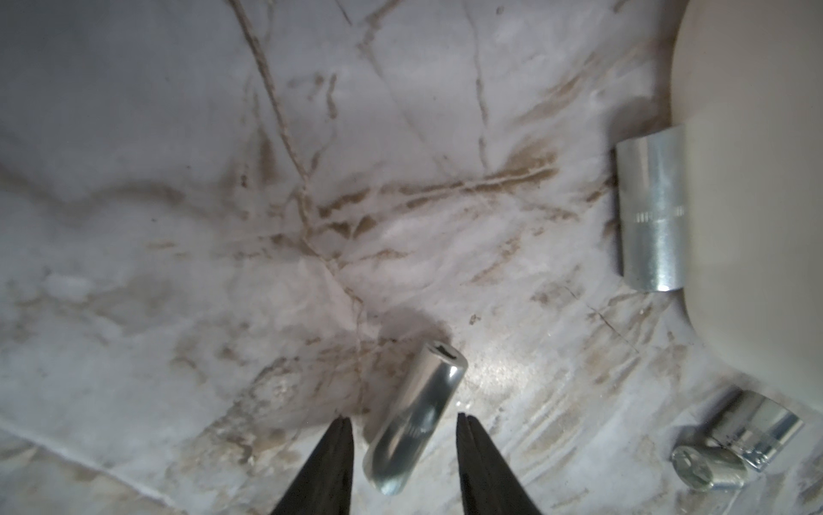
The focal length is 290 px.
Prompt: how far the long chrome socket seen at (413, 414) from gripper fingers
Measure in centimeters.
Response: 0.7

